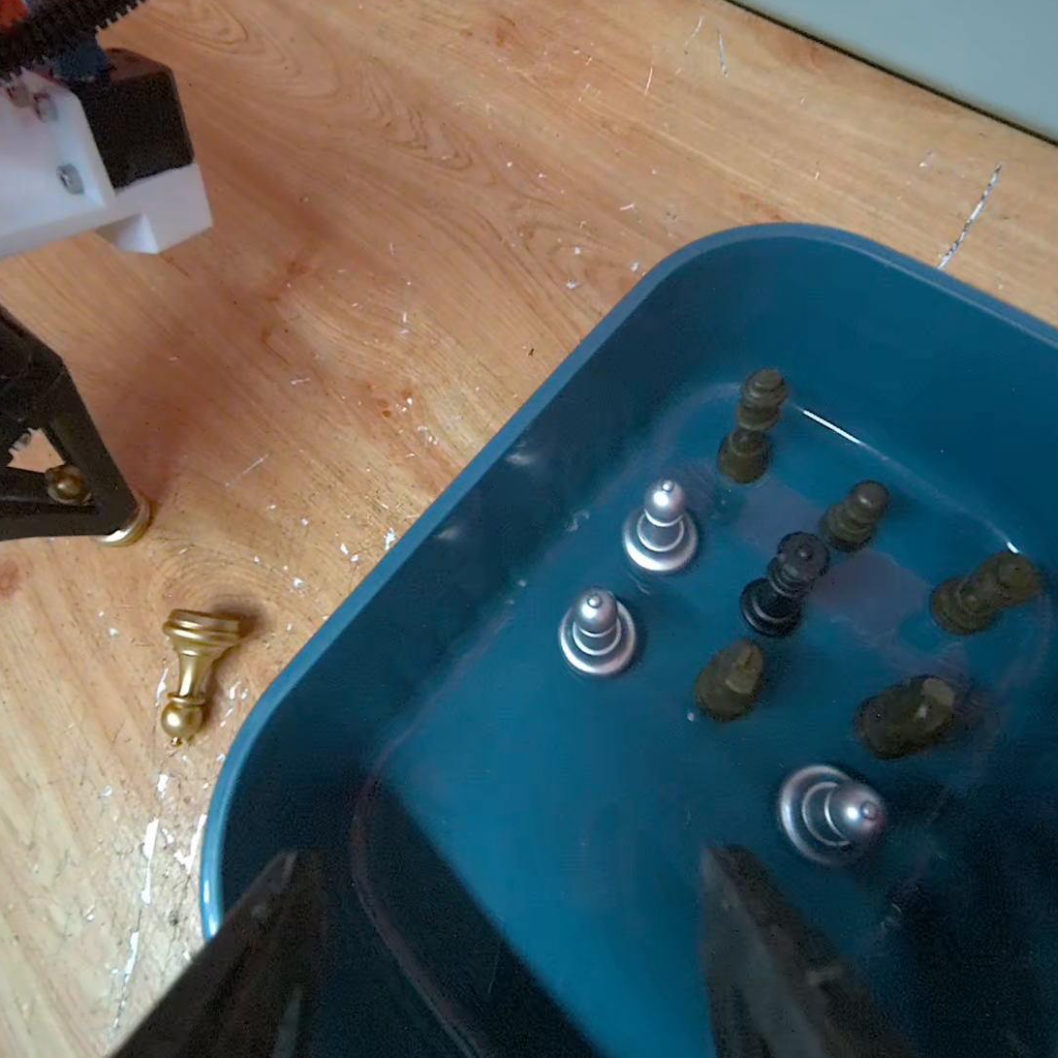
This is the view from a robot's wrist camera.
required jaw opening for the silver pawn at column 661, row 530: 2.4 cm
